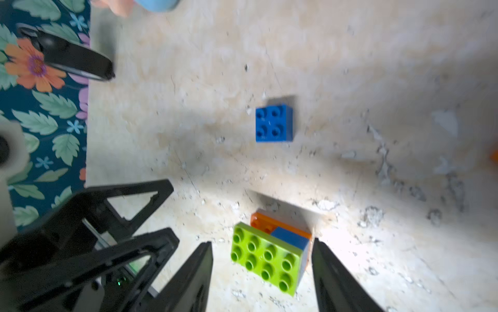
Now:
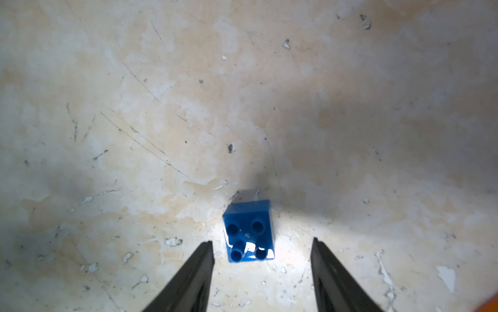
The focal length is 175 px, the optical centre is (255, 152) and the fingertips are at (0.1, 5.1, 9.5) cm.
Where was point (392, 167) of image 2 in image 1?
[365, 34]
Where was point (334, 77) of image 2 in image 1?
out of view
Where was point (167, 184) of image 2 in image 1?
[215, 103]
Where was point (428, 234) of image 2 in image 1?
[413, 82]
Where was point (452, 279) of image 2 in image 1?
[452, 122]
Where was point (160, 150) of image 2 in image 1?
[210, 84]
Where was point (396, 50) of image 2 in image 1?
out of view
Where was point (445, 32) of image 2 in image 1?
out of view
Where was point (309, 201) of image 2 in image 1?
[300, 86]
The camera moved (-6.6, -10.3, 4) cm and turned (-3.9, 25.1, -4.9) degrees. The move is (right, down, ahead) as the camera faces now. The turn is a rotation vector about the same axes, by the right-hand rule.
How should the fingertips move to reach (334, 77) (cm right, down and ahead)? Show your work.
Same point in image 1: out of view, so can't triangulate
Depth by eye ≈ 11.9 cm
Right of the camera ≈ 5.4 cm
Down from the camera ≈ -4.7 cm
Offset = (right, down, depth) − fingertips = (5.4, -4.7, 11.9) − (0.1, 5.1, 9.5) = (5.3, -9.8, 2.4) cm
Between the fingers? no
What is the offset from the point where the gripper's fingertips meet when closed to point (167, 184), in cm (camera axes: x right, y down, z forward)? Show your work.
Same point in image 1: (215, 103)
Lens distortion: small
Corrected for the turn = (215, 103) rotated by (3.9, -25.1, 4.9) degrees = (123, 69)
Shift in y = 69 − 184 = -115 px
Pixels from centre = 69 − 152 = -83 px
Depth = (focal length × move down − pixels from centre × move ahead) / shift = (175 × (-10.3) − (-83) × 4) / (-115) = (-1802.5 − (-332)) / (-115) = -1470.5 / (-115) = 12.8 cm
Right of the camera ≈ -6.5 cm
Down from the camera ≈ 2.2 cm
Offset = (right, down, depth) − fingertips = (-6.5, 2.2, 12.8) − (0.1, 5.1, 9.5) = (-6.6, -2.9, 3.3) cm
Between the fingers? no
